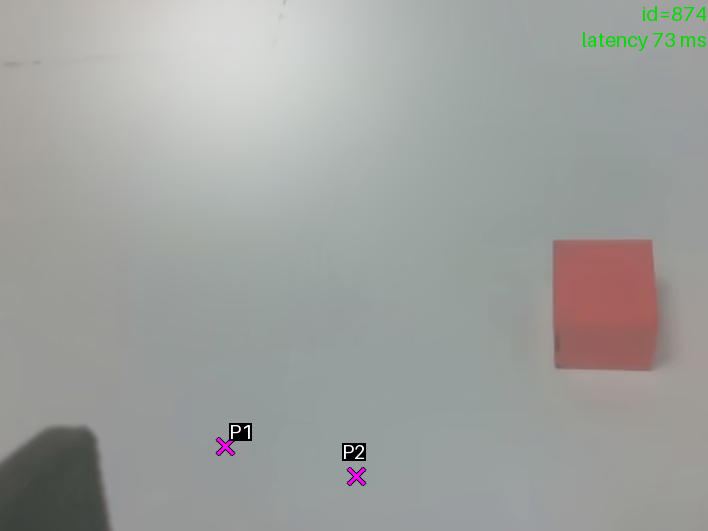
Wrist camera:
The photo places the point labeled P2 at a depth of 36.2 cm.
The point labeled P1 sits 37.9 cm from the camera.
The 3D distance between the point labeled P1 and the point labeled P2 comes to 5.7 cm.
